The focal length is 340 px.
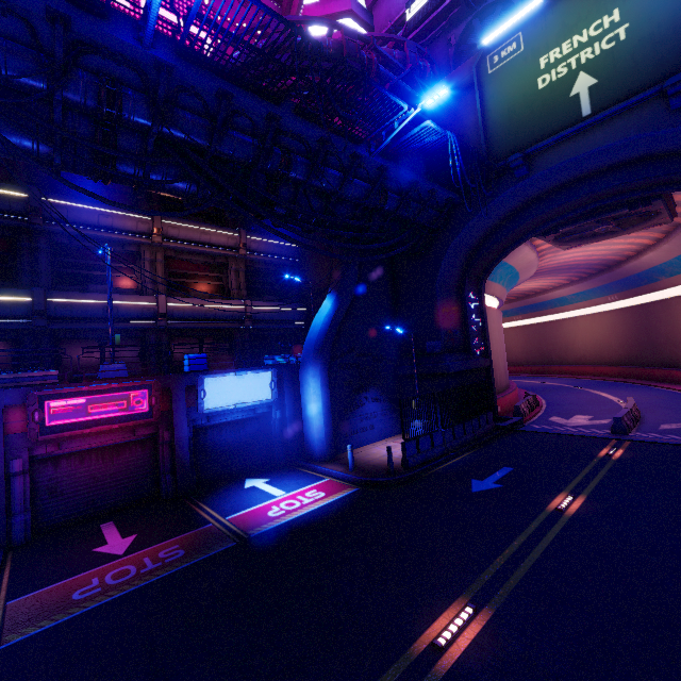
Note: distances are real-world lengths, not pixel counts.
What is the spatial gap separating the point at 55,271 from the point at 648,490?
83.6 feet

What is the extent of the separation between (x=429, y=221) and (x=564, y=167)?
5943 mm

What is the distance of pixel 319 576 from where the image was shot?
771 centimetres

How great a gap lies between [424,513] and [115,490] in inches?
443

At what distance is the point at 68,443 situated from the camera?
1193 cm

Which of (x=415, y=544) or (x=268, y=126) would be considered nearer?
(x=415, y=544)

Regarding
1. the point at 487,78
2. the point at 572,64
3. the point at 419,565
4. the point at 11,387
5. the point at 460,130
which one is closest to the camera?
the point at 419,565

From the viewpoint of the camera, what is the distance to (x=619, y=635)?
5.48 meters

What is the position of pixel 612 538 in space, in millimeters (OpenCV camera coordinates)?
(6481, 4731, 8117)

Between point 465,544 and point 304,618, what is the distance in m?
4.27

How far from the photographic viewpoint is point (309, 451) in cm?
1638

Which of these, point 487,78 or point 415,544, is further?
point 487,78

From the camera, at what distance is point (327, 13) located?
24.0 metres

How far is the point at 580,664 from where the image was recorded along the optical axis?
5062 millimetres

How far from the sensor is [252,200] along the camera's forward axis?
1169 cm

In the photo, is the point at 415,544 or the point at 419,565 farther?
the point at 415,544

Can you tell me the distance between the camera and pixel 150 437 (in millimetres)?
13719

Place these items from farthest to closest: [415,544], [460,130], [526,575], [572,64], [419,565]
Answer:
[460,130] > [572,64] > [415,544] > [419,565] > [526,575]

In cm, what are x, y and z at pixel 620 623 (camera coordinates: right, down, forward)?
(472, 475, 573)

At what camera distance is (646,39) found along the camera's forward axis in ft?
38.2

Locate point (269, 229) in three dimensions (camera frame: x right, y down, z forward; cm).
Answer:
(-244, -383, 1174)

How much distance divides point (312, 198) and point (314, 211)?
1.78 ft

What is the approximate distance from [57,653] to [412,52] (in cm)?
2568
